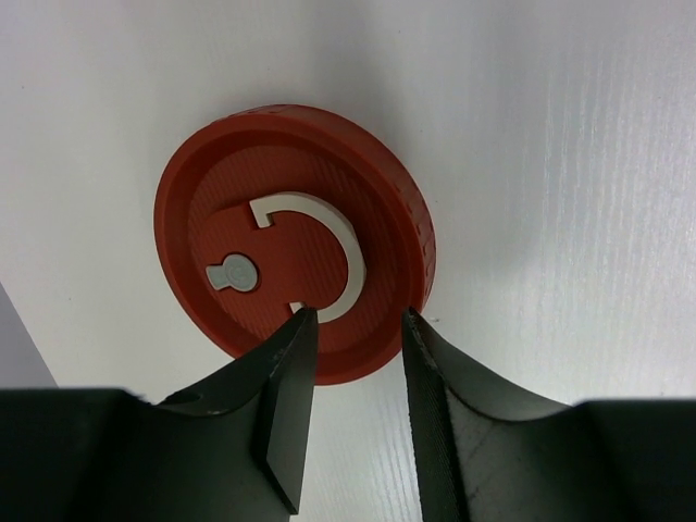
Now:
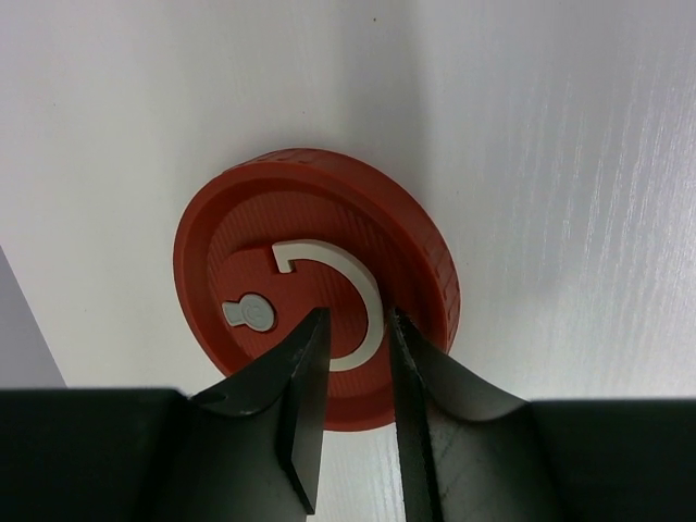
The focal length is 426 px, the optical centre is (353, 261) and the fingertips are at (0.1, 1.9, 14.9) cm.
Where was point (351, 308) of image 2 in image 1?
[331, 257]
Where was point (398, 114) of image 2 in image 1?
[361, 63]
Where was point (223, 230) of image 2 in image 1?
[201, 191]
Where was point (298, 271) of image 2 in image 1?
[277, 224]
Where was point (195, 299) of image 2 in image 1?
[178, 267]
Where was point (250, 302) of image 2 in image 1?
[233, 263]
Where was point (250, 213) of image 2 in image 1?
[227, 171]
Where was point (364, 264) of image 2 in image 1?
[341, 212]
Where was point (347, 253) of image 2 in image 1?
[325, 203]
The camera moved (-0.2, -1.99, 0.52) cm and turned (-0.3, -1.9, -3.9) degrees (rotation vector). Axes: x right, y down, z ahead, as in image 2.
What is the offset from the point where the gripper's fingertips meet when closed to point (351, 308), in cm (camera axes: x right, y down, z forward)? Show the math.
Same point in image 1: (331, 257)
Lens distortion: small
With the camera's turn undone = (331, 257) rotated by (0.3, 1.9, 3.9) degrees = (346, 254)
Shift in y = 254 - 308 = -54 px
Pixels from centre = 254 - 261 = -7 px
Depth = (focal length × move down - pixels from centre × move ahead) / shift = (426 × (-1.99) - (-7) × 0.52) / (-54) = (-847.74 - (-3.64)) / (-54) = -844.1 / (-54) = 15.6 cm
Right of the camera = (x - centre x) × depth / focal length = (351 - 353) × 15.6 / 426 = -0.1 cm
Down from the camera = (y - centre y) × depth / focal length = (308 - 261) × 15.6 / 426 = 1.7 cm
From the fingertips = (right, down, depth) - fingertips = (-0.1, 1.7, 15.6) - (0.1, 1.9, 14.9) = (-0.2, -0.2, 0.7) cm
Between the fingers? maybe
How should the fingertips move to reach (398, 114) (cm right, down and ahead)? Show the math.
Same point in image 1: (361, 63)
Lens distortion: small
With the camera's turn undone = (361, 63) rotated by (0.3, 1.9, 3.9) degrees = (389, 61)
Shift in y = 61 - 114 = -53 px
Pixels from centre = 61 - 261 = -200 px
Depth = (focal length × move down - pixels from centre × move ahead) / shift = (426 × (-1.99) - (-200) × 0.52) / (-53) = (-847.74 - (-104)) / (-53) = -743.74 / (-53) = 14.0 cm
Right of the camera = (x - centre x) × depth / focal length = (398 - 353) × 14.0 / 426 = 1.5 cm
Down from the camera = (y - centre y) × depth / focal length = (114 - 261) × 14.0 / 426 = -4.8 cm
From the fingertips = (right, down, depth) - fingertips = (1.5, -4.8, 14.0) - (0.1, 1.9, 14.9) = (1.4, -6.7, -0.9) cm
Between the fingers? no
